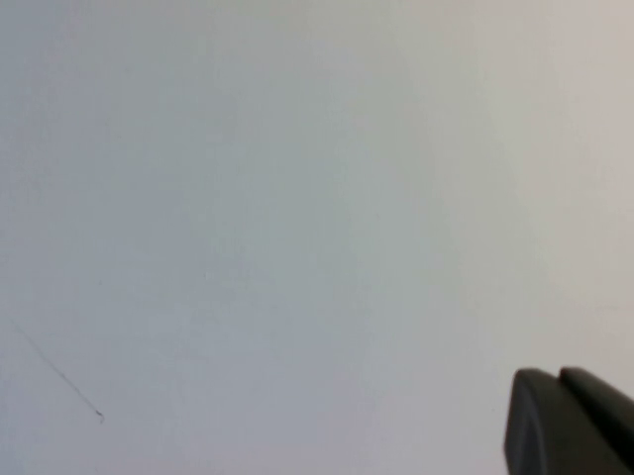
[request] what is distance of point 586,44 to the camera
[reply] 0.536 m.
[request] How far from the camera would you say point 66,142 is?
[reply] 0.553 m.
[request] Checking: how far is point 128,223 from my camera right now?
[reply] 0.557 m.
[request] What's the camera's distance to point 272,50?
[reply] 0.544 m.
